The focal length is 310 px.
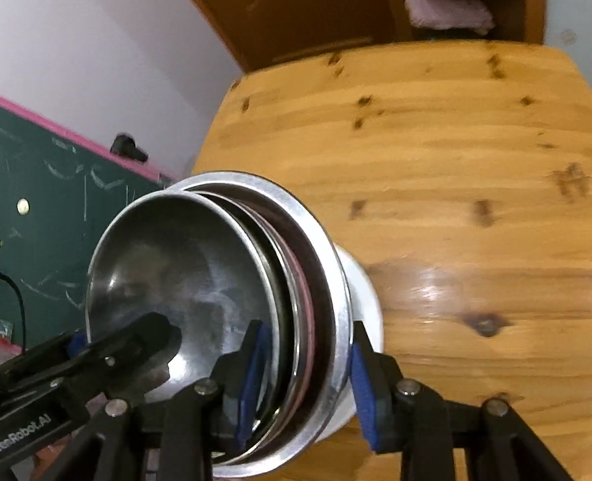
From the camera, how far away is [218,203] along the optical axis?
0.418 feet

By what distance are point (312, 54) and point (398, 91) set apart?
4.131 ft

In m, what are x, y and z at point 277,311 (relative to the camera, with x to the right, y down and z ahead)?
(-0.007, 0.025, 0.105)

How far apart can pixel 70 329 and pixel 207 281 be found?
1.993 feet

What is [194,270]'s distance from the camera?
146 mm

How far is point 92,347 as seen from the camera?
4.40 inches

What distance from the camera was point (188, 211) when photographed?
133 mm

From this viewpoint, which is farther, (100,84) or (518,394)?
(100,84)

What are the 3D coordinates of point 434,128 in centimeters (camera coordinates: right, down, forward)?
(17.2, -14.3, 33.5)

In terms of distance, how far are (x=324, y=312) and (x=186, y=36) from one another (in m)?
1.480

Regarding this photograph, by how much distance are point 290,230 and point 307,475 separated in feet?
0.850

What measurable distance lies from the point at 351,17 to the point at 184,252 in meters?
1.475

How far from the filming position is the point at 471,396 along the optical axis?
208mm

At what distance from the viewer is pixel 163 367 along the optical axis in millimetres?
140

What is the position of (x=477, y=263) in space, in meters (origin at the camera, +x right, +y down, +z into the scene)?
(0.174, 0.021, 0.254)

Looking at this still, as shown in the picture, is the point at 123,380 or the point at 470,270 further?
the point at 470,270

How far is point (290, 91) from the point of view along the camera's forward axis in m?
0.479

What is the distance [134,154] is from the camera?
64.7 cm

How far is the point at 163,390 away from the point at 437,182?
317 millimetres

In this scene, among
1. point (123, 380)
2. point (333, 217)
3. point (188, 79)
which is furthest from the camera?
point (188, 79)

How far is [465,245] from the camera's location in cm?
26.6

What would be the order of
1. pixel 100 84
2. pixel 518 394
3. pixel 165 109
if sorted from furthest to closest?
pixel 165 109, pixel 100 84, pixel 518 394

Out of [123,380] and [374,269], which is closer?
[123,380]
